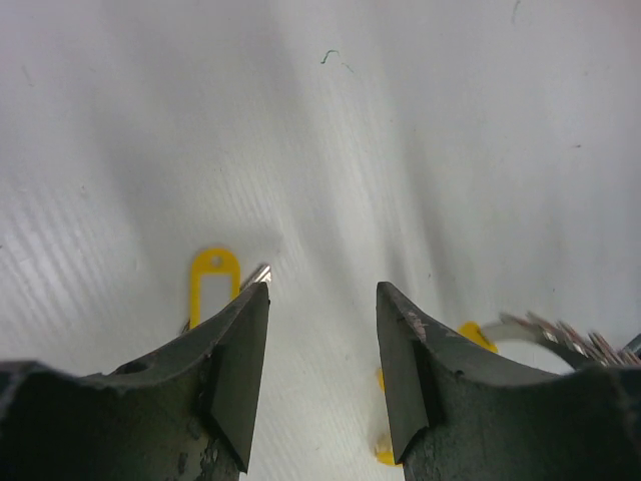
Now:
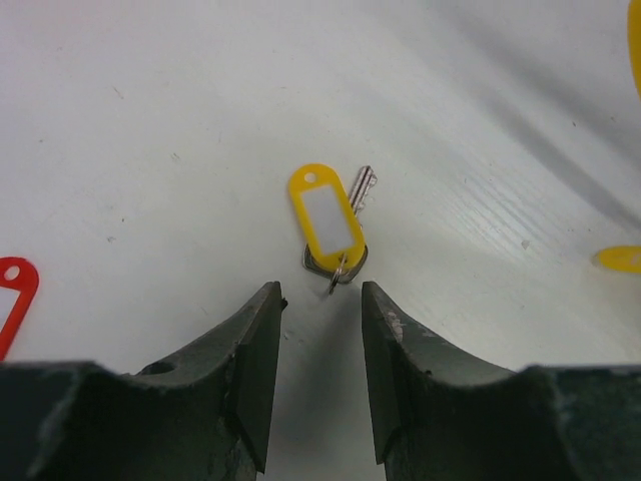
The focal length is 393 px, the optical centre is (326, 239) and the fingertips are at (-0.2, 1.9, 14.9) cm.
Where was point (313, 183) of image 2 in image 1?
[216, 268]
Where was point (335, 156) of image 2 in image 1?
[242, 245]
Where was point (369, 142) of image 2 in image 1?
[279, 240]
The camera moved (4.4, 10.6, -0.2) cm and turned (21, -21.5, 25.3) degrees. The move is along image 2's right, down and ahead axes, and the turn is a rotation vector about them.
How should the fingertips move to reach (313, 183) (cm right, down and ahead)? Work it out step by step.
Same point in image 1: (216, 268)
Lens distortion: small
Without the rotation = (216, 268) rotated by (-21, 21.5, -25.3) degrees = (419, 434)
Parallax in y = 434 - 183 = 251 px
Pixels from centre = 434 - 239 = 195 px
Depth = (focal length * move down - pixels from centre * move ahead) / parallax = (393 * 10.6 - 195 * (-0.2)) / 251 = (4165.8 - (-39)) / 251 = 4204.8 / 251 = 16.8 cm
Right of the camera = (x - centre x) * depth / focal length = (313 - 326) * 16.8 / 393 = -0.6 cm
Down from the camera = (y - centre y) * depth / focal length = (183 - 239) * 16.8 / 393 = -2.4 cm
Offset = (right, down, depth) - fingertips = (-0.6, -2.4, 16.8) - (-0.2, 1.9, 14.9) = (-0.4, -4.3, 1.9) cm
Between the fingers? no
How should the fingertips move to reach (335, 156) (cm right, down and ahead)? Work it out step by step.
Same point in image 1: (242, 245)
Lens distortion: small
Without the rotation = (242, 245) rotated by (-21, 21.5, -25.3) degrees = (433, 399)
Parallax in y = 399 - 156 = 243 px
Pixels from centre = 399 - 239 = 160 px
Depth = (focal length * move down - pixels from centre * move ahead) / parallax = (393 * 10.6 - 160 * (-0.2)) / 243 = (4165.8 - (-32)) / 243 = 4197.8 / 243 = 17.3 cm
Right of the camera = (x - centre x) * depth / focal length = (335 - 326) * 17.3 / 393 = 0.4 cm
Down from the camera = (y - centre y) * depth / focal length = (156 - 239) * 17.3 / 393 = -3.7 cm
Offset = (right, down, depth) - fingertips = (0.4, -3.7, 17.3) - (-0.2, 1.9, 14.9) = (0.6, -5.6, 2.4) cm
Between the fingers? no
